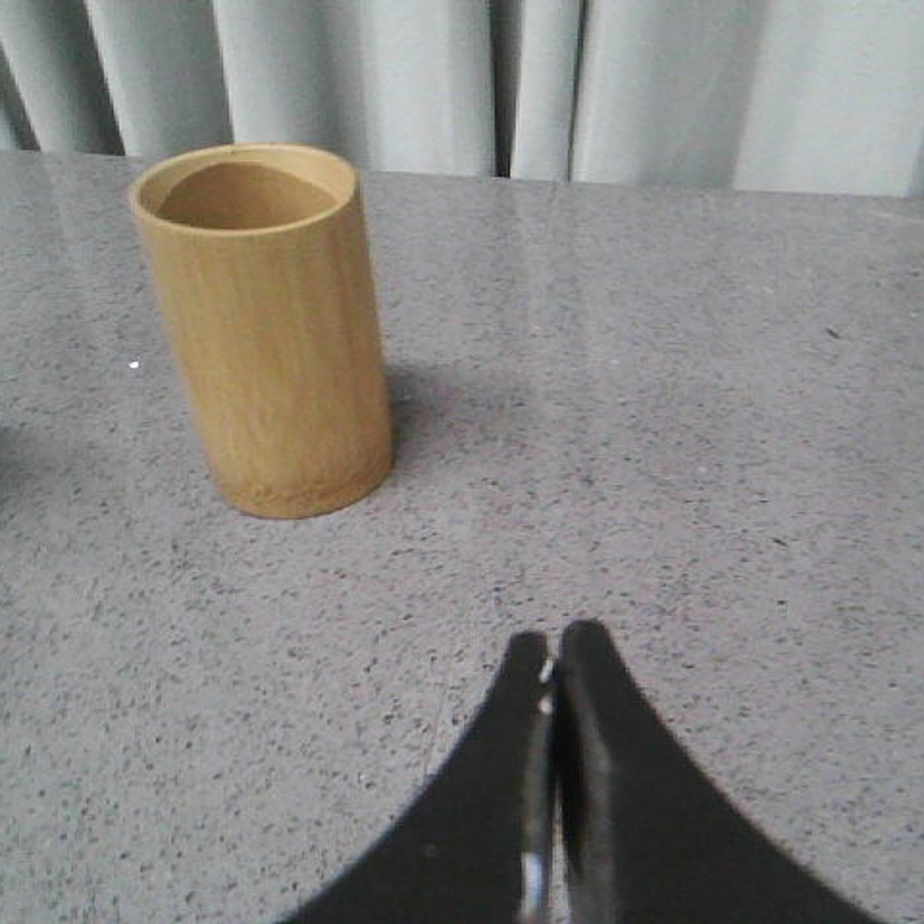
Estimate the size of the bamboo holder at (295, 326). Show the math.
Actual size ≈ 14.7 cm
Opposite edges: (231, 144), (334, 509)
Size in pixels = √((334 − 231)² + (509 − 144)²) = 379 px
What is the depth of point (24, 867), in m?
0.272
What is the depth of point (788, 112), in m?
0.662
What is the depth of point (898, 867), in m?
0.276
